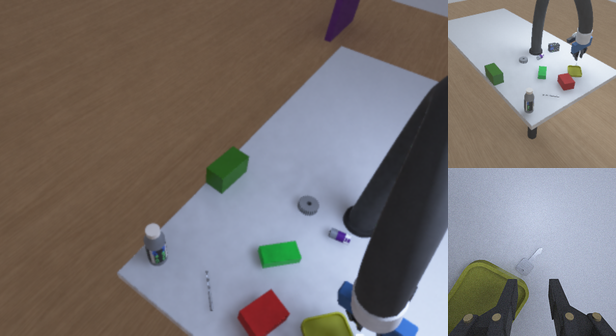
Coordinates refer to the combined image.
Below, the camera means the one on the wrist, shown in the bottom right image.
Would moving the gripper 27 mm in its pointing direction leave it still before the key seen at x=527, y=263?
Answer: Yes.
